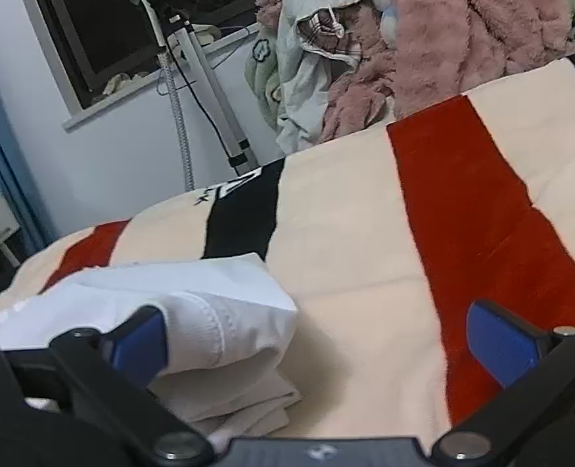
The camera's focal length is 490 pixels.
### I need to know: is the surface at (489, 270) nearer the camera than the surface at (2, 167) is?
yep

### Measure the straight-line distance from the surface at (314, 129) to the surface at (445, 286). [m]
0.898

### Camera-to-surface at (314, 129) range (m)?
1.115

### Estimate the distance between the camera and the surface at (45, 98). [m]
1.650

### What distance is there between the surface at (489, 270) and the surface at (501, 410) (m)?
0.204

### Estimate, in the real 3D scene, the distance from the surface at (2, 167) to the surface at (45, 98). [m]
0.321

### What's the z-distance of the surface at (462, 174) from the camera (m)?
0.361

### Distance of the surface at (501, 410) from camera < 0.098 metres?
yep

